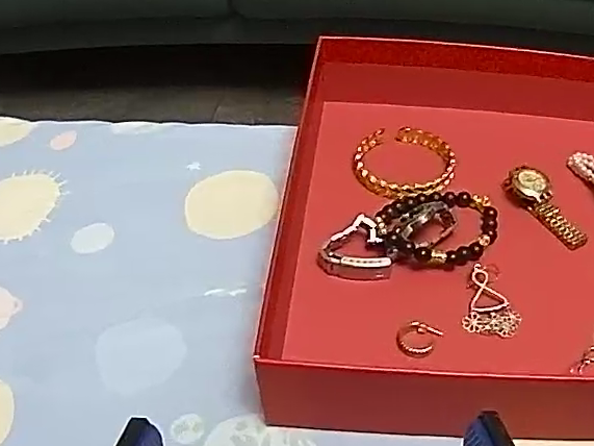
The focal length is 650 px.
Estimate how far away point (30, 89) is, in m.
1.174
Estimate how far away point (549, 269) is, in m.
0.316
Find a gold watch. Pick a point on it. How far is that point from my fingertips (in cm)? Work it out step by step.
Where the fingertips would meet: pixel (315, 439), depth ≈ 13.1 cm
Gold watch: pixel (530, 189), depth ≈ 33.7 cm
Forward = object depth - fingertip depth = 33.7 - 13.1 = 20.6 cm
Right of the fingertips ≈ 11.7 cm
Down from the fingertips ≈ -7.9 cm
Total distance = sqrt(forward^2 + right^2 + down^2) = sqrt(20.6^2 + 11.7^2 + (-7.9)^2) = 25.0 cm
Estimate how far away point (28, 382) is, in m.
0.276
